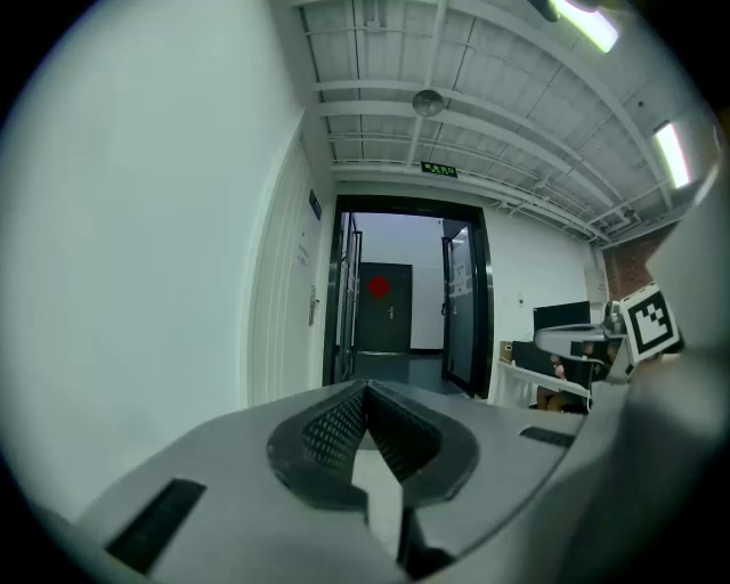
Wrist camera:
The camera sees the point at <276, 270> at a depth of 826 millimetres.
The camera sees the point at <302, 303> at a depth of 1207 millimetres.
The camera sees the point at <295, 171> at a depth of 895 millimetres.
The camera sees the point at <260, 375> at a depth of 673 millimetres.
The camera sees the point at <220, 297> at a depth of 438 millimetres.
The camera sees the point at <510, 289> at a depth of 1725 millimetres.
